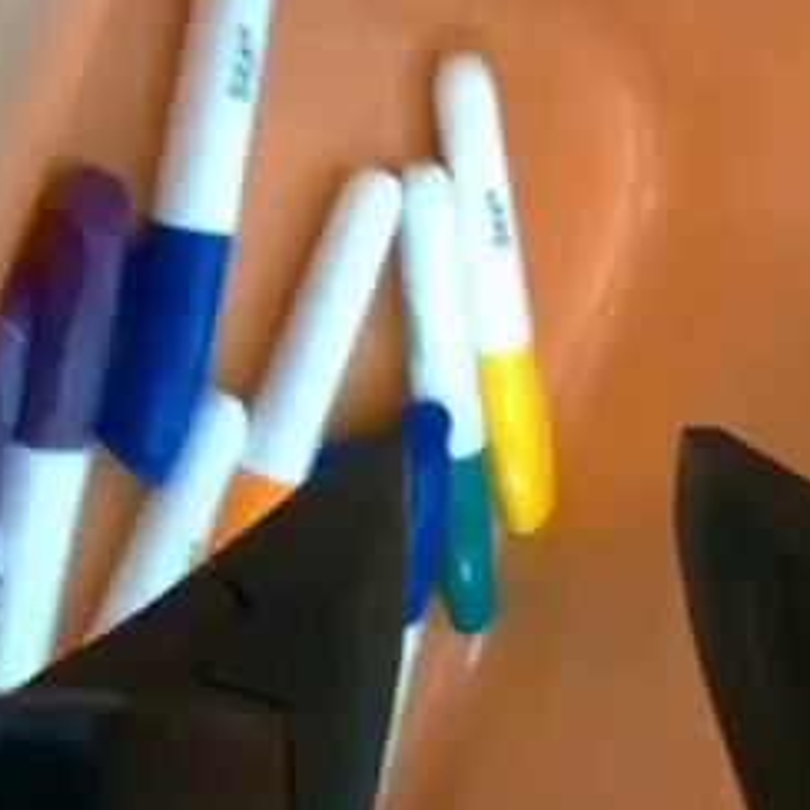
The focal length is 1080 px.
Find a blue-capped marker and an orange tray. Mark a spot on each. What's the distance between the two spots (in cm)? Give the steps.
Blue-capped marker: pixel (184, 247), depth ≈ 15.1 cm
Orange tray: pixel (805, 137), depth ≈ 17.6 cm
Offset in the image plane ≈ 9.8 cm
Depth offset = 17.6 - 15.1 = 2.5 cm
Distance = sqrt(offset in the image plane^2 + depth offset^2) = sqrt(9.8^2 + 2.5^2) = 10.1 cm
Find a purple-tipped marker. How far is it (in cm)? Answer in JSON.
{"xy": [87, 220], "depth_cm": 14.7}
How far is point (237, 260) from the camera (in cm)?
16.5
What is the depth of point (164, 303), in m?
0.151
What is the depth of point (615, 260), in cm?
20.3
